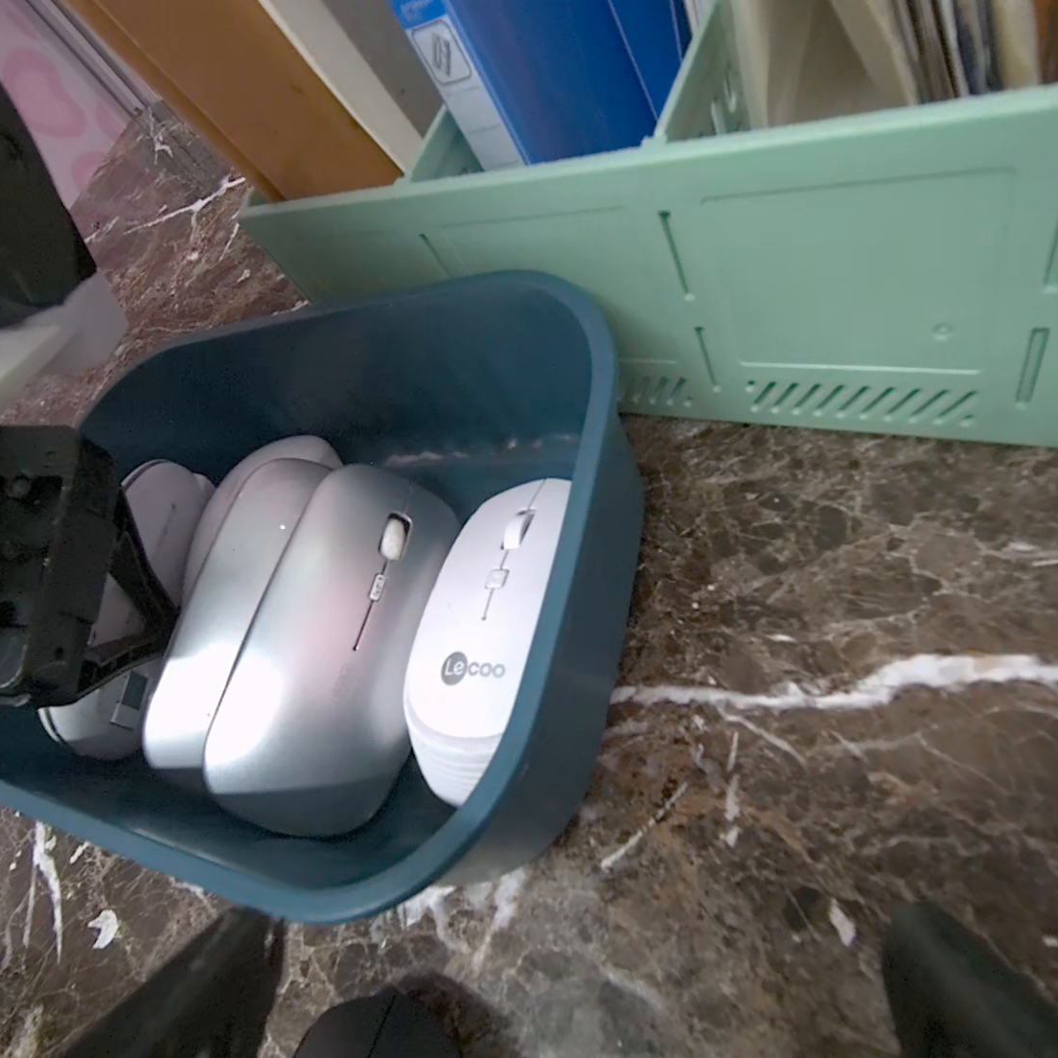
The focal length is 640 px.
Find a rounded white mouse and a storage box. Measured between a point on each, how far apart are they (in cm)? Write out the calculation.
Rounded white mouse: pixel (484, 605), depth ≈ 18.4 cm
Storage box: pixel (452, 385), depth ≈ 22.9 cm
Difference across the image ≈ 7.3 cm
Depth difference = 22.9 − 18.4 = 4.5 cm
Distance = √(difference across the image² + depth difference²) = √(7.3² + 4.5²) = 8.6 cm
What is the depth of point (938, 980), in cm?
8.2
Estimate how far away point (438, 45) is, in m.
0.167
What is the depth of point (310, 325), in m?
0.226
